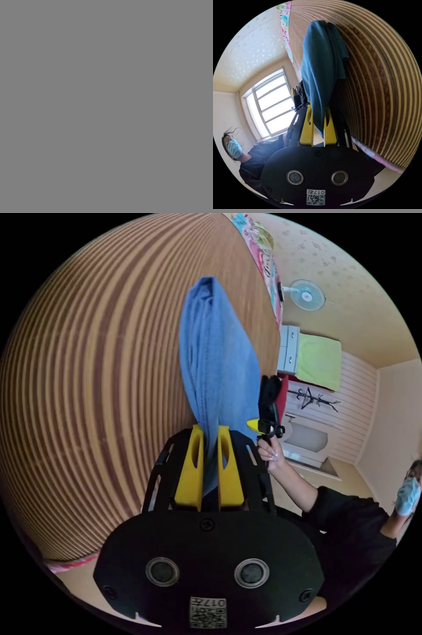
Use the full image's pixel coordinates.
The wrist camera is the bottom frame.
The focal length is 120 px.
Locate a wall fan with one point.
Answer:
(307, 296)

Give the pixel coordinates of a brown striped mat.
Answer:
[88, 388]

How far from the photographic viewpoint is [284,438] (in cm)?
245.8

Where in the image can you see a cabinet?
(290, 350)

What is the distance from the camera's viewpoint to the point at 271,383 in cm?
64.4

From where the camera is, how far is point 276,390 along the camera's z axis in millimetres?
655

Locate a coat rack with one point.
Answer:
[318, 400]

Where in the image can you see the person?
(351, 529)

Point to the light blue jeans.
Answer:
(215, 358)
